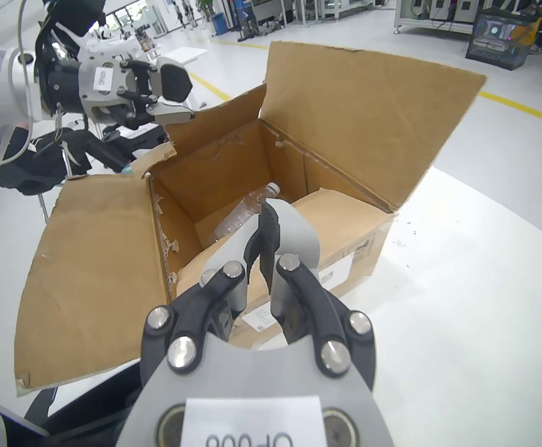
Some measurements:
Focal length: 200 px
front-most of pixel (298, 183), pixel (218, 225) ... Pixel (298, 183)
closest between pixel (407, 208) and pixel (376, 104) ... Pixel (376, 104)
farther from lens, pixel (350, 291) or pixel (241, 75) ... Pixel (241, 75)
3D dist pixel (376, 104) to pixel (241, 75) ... 3.400 meters
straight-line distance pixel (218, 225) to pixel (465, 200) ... 0.471 meters
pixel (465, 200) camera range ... 0.335 meters
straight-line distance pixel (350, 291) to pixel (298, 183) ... 0.192 meters
